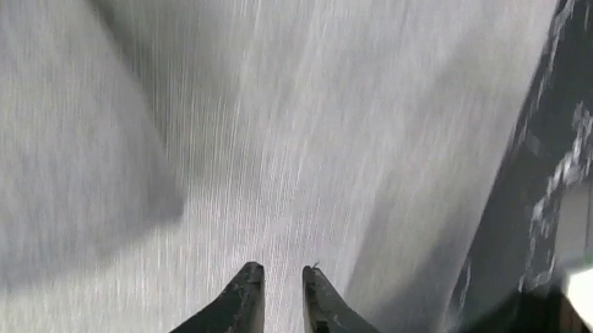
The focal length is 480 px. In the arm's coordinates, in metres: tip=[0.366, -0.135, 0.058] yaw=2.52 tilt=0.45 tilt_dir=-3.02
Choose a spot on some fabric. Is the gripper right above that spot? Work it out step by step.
Fabric: pixel (147, 110)
Going straight down, the gripper lands at: (249, 205)
Error right in the picture ~ -0.032 m
Error up in the picture ~ 0.041 m
Picture right, in the arm's axes = (cos(yaw), sin(yaw)) = (cos(2.52), sin(2.52)) = (-0.813, 0.582)
Picture up, in the arm's axes = (-sin(yaw), cos(yaw)) = (-0.582, -0.813)
Move = error right * picture right + error up * picture up = -0.032 * (-0.813, 0.582) + 0.041 * (-0.582, -0.813) = (0.002, -0.052) m
New position = tip + move = (0.366, -0.135) + (0.002, -0.052) = (0.368, -0.187) m
Length of the move = sqrt(0.002**2 + (-0.052)**2) = 0.052 m
Lined up (within 0.02 m)? 0.052 >= 0.02, so no
